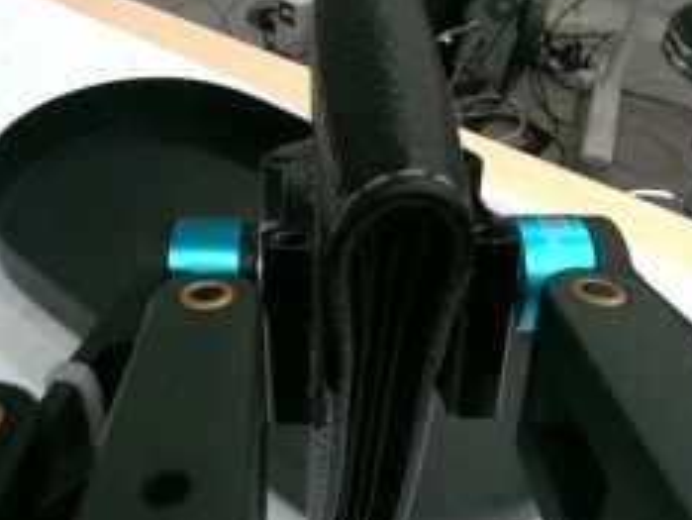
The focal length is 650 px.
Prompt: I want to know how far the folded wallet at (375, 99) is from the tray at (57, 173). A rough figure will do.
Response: Around 11in.

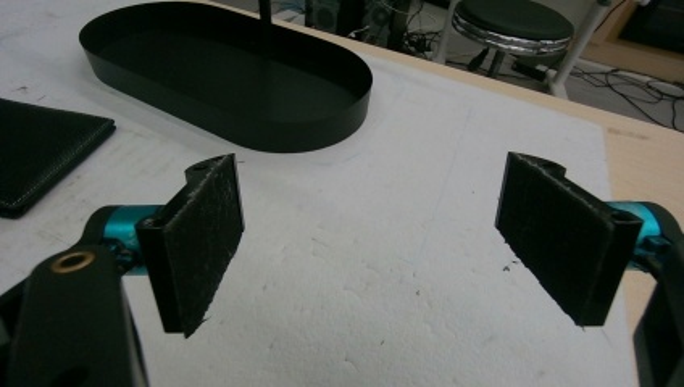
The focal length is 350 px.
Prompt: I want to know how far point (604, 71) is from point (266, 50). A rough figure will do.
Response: Around 90in.

